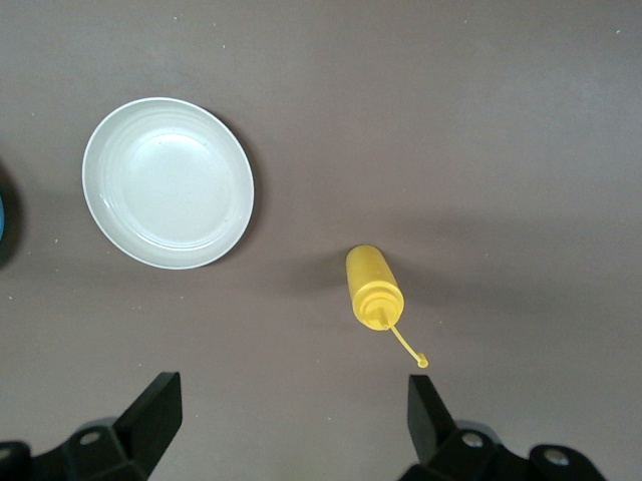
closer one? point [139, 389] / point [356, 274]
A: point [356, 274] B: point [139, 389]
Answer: A
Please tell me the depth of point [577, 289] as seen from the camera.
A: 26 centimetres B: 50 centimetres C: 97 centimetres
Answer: B
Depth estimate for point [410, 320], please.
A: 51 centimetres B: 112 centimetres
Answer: A
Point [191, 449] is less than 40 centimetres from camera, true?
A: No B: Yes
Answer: A
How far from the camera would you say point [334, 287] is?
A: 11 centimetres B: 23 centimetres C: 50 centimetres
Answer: C
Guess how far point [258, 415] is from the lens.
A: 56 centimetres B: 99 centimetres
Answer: A
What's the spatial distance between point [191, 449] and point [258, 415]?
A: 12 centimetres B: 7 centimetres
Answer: A
